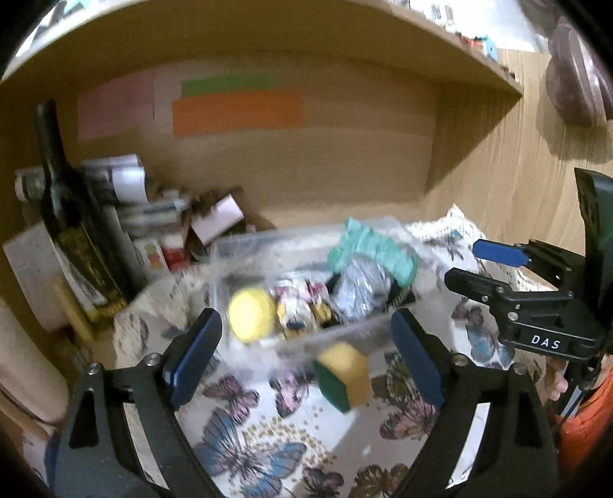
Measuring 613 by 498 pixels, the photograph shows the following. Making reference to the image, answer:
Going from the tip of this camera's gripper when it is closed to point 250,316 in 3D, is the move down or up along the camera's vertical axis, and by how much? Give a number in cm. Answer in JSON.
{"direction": "down", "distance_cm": 2.2}

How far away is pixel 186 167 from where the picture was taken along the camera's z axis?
31.6cm

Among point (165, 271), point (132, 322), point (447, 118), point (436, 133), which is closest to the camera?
point (132, 322)

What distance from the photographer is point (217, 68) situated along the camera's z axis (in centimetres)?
25.2

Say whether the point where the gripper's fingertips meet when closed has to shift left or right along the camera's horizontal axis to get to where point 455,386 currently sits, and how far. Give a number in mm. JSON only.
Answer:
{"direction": "right", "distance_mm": 48}

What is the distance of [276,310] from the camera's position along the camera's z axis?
20.1 centimetres

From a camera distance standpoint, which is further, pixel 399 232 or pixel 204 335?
pixel 399 232

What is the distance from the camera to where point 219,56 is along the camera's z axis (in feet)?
0.79

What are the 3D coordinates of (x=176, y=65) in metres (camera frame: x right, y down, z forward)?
(-0.188, -0.263, 0.223)

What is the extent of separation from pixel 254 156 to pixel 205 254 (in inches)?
6.67

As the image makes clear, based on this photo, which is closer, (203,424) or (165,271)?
(203,424)

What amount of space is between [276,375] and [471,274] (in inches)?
7.32

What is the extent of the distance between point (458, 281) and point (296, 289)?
0.483ft

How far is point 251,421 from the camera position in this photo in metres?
0.16

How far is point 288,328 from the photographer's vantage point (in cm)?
19.2

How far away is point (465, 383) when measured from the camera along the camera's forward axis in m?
0.05

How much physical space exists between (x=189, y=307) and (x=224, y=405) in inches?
5.15

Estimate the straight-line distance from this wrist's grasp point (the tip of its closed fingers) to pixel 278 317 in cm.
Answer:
7.8

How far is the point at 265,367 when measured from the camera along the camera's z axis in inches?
6.95

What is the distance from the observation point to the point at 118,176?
18.3 cm

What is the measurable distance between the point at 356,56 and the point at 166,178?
13.89 inches

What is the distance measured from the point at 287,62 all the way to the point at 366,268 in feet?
1.06

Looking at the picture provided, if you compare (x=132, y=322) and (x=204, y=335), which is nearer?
(x=204, y=335)

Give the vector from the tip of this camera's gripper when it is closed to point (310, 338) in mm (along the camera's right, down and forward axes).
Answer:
(3, 33, 38)

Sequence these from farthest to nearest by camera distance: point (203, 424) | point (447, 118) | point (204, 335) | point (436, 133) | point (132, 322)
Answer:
point (436, 133) > point (447, 118) > point (132, 322) > point (203, 424) > point (204, 335)

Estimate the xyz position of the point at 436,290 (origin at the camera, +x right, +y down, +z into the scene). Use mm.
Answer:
(192, 64, 307)

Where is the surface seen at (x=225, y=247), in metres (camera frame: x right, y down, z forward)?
(-0.098, 0.000, 0.275)
